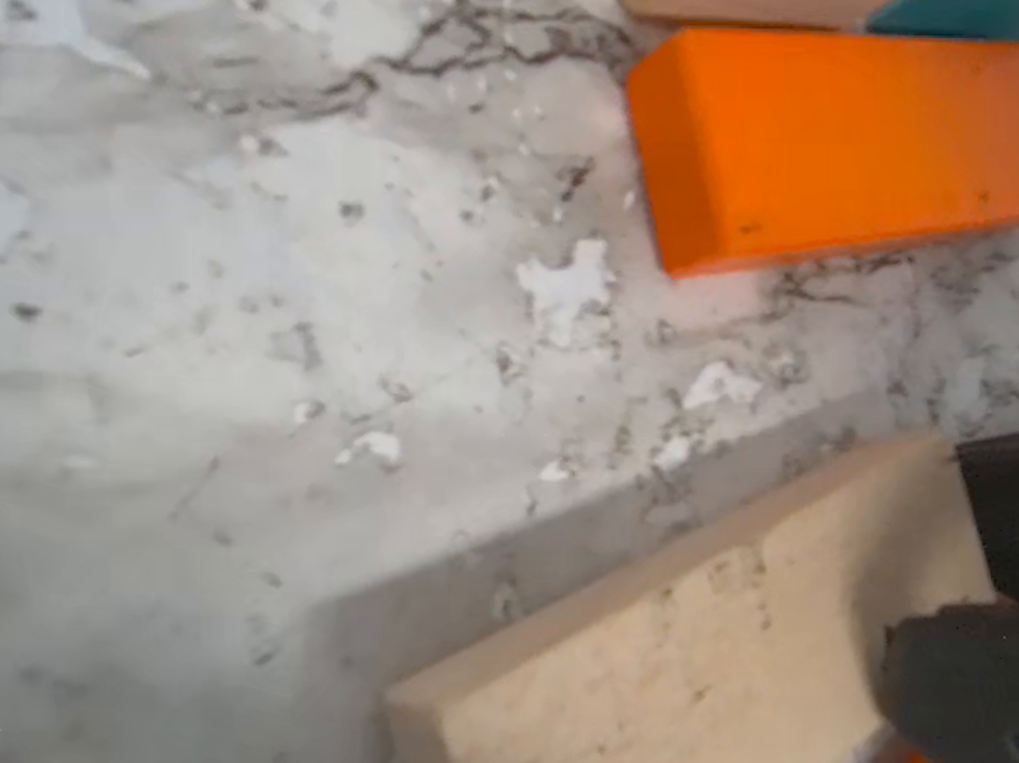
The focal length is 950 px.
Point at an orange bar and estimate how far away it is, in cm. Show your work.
Location: (818, 144)
Edges: (841, 36), (872, 247)
Size in pixels = sqrt((872 - 841)**2 + (247 - 36)**2) = 213 px
True size ~ 2.9 cm
Depth = focal length * true size / size in pixels = 950 * 2.9 / 213 = 12.9 cm
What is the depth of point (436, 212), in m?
0.116
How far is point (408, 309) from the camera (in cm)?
11.2
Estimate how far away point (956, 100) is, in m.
0.150
